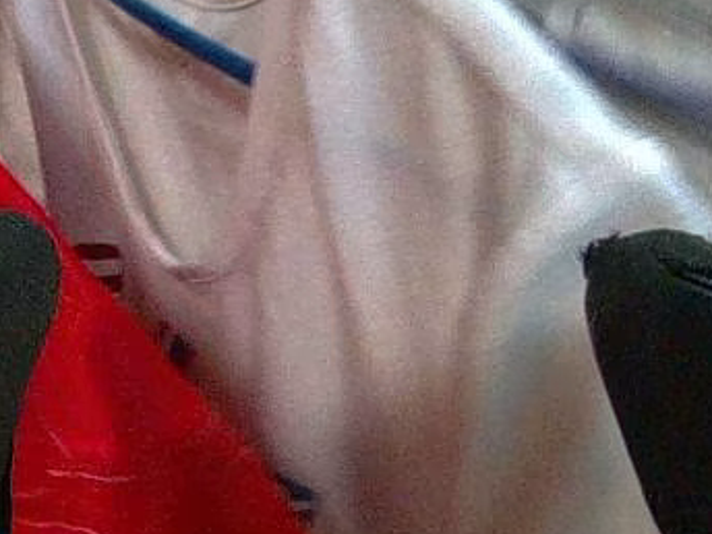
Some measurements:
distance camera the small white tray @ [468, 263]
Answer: Not in frame
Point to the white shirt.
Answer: [410, 218]
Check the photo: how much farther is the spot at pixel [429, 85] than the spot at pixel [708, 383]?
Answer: 11.8 cm
